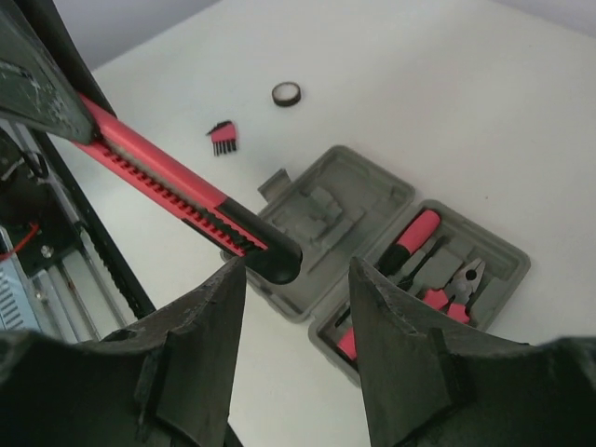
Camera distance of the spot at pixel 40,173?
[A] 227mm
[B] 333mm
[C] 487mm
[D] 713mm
C
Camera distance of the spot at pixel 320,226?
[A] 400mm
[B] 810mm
A
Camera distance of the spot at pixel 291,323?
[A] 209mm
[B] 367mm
B
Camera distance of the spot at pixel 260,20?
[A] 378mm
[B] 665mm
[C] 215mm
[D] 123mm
B
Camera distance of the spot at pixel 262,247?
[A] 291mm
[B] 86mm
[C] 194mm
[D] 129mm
C
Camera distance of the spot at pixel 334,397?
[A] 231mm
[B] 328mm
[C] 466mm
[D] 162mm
B
